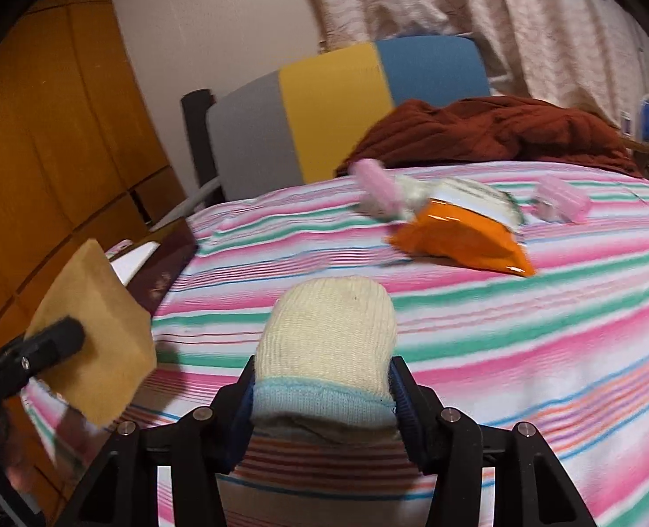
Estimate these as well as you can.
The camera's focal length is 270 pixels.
What is the true 3D distance from the brown blanket @ <492, 128> to the orange snack bag @ <462, 242> in inches? Round it.

12in.

What is the true 3D distance from the surface at <336, 273> to the cream knitted sock @ <326, 336> in inches? Round it.

5in.

What is the true 3D distance from the surface at <109, 229> to the surface at <369, 204> in inches? Round it.

49in.

What is the true 3D distance from the surface at <485, 259> to the surface at <363, 375> in inches? Round it.

6in.

What is the true 3D distance from the surface at <440, 262> to the surface at <141, 276> in inches? Round it.

12in.

Seen from the camera, which is farther off, the orange snack bag @ <462, 242> or the brown blanket @ <492, 128>?

The brown blanket.

Which is nearer to us in this shot, the cream knitted sock @ <326, 336> or the surface at <440, 262>?

The cream knitted sock @ <326, 336>.

